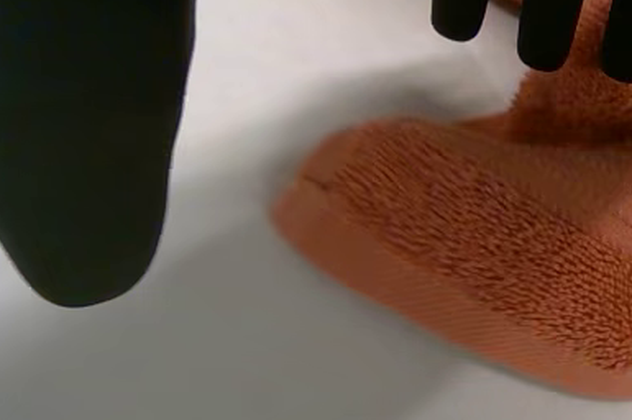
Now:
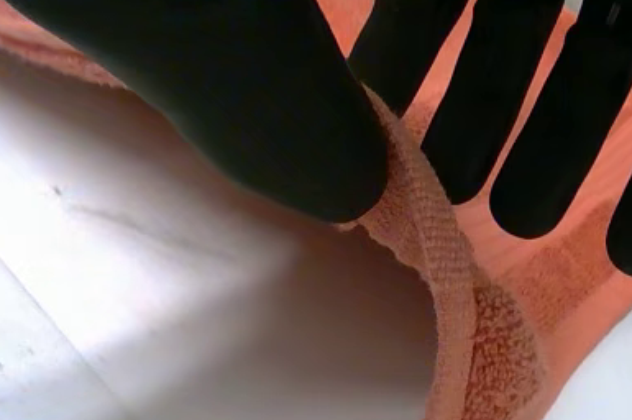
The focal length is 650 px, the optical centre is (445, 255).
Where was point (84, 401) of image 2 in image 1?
hidden
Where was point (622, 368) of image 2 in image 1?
out of view
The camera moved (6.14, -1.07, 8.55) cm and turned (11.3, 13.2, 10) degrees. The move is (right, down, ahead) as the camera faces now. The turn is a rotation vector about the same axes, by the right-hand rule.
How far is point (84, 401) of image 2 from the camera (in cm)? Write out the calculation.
Same point in image 1: hidden, so can't triangulate
Depth: about 13.9 cm
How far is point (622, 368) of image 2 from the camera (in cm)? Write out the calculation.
Same point in image 1: out of view, so can't triangulate
Depth: about 25.4 cm
